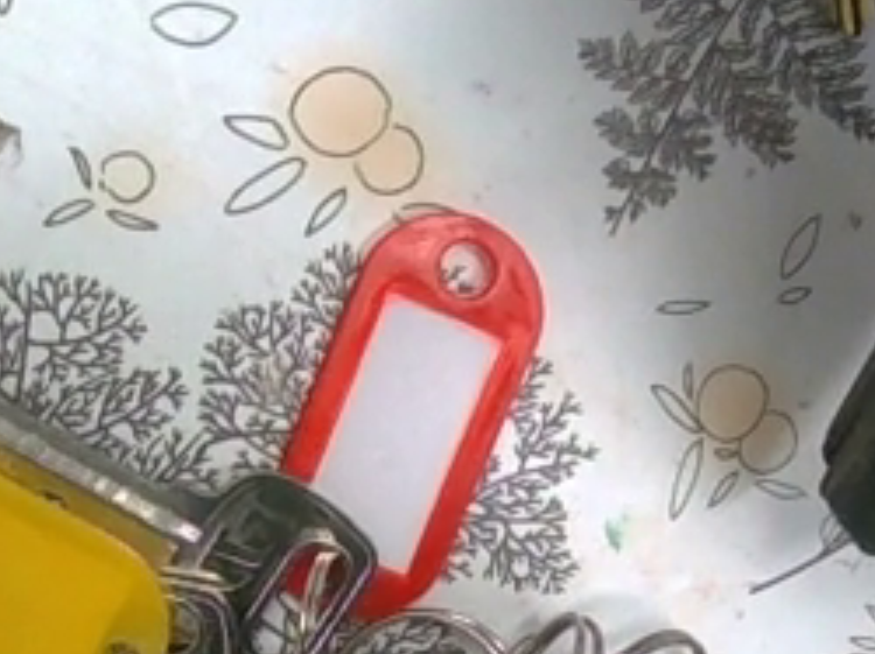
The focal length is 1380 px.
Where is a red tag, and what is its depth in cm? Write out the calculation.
Pixel: (435, 344)
Endpoints: (320, 376), (495, 447)
Size in the image = sqrt((495 - 320)^2 + (447 - 376)^2) = 189 px
Actual size ≈ 2.2 cm
Depth = focal length * actual size / size in the image = 1380 * 2.2 / 189 = 16.1 cm
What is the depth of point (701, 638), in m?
0.180
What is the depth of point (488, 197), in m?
0.161
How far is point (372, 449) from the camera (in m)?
0.160
